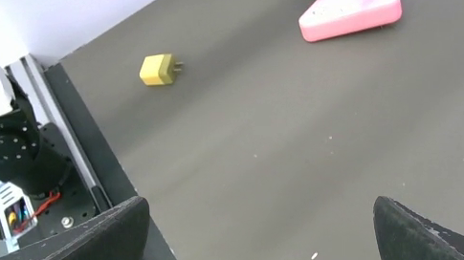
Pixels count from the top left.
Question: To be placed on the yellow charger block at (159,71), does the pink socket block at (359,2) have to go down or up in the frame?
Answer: down

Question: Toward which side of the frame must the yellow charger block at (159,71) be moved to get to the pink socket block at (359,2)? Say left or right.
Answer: right

